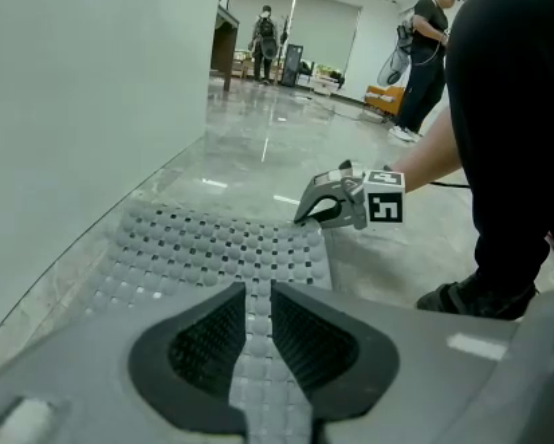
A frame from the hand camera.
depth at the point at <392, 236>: 52 cm
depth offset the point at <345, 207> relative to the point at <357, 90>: -413 cm
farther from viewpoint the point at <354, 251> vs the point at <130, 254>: the point at <354, 251>
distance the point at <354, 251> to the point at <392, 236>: 16 cm
